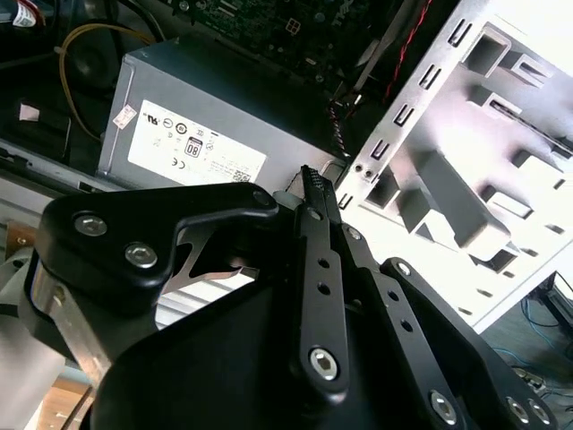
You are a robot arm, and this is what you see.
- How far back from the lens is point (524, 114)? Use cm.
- 34.4 cm.
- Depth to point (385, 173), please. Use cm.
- 37.6 cm.
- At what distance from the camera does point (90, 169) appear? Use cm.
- 23.0 cm.
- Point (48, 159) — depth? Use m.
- 0.216 m.
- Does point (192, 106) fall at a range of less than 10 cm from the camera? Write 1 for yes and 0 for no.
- 0
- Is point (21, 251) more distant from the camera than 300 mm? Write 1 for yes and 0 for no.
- 1
